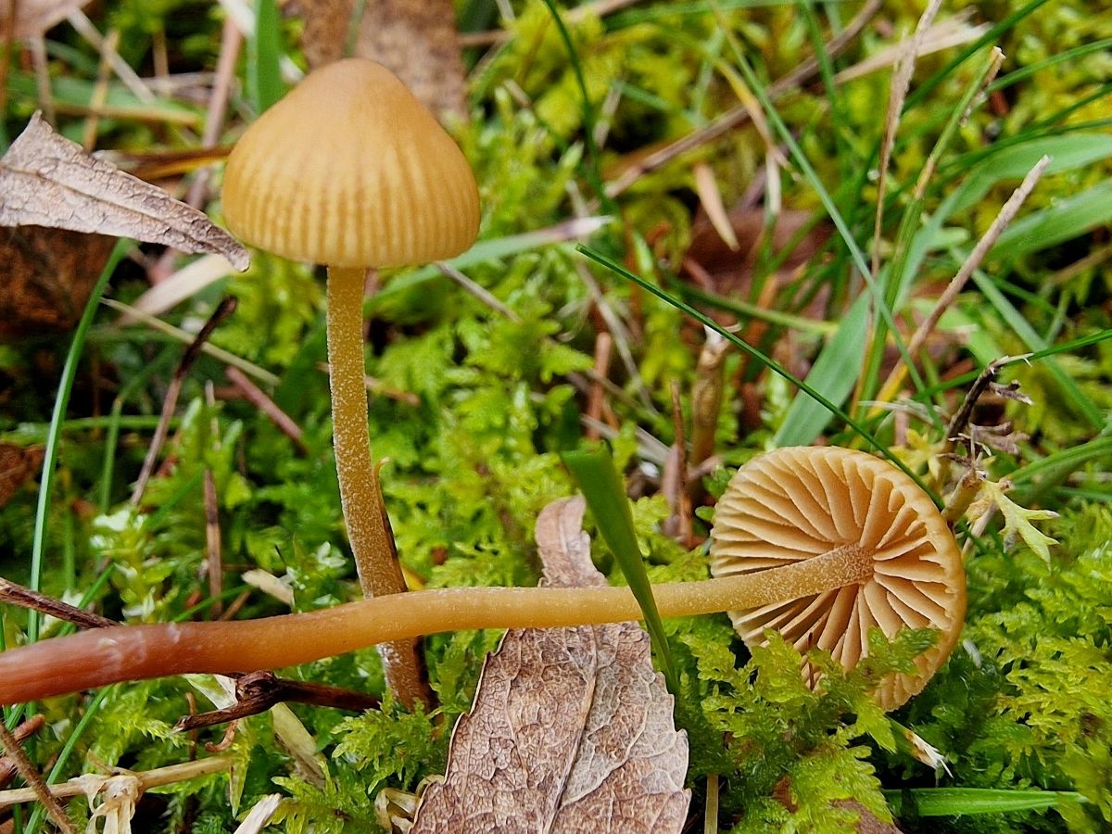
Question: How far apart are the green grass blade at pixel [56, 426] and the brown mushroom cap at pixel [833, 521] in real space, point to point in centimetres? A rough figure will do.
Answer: Approximately 5 centimetres.

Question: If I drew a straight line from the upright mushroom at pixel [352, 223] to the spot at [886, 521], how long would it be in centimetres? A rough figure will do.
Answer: Somewhere around 4 centimetres.

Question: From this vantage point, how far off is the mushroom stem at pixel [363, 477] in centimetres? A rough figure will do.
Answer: 8 centimetres.

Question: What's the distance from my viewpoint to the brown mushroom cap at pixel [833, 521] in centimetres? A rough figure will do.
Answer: The brown mushroom cap at pixel [833, 521] sits about 8 centimetres away.

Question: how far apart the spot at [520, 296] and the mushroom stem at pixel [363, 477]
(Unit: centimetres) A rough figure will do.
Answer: About 3 centimetres, straight-line.

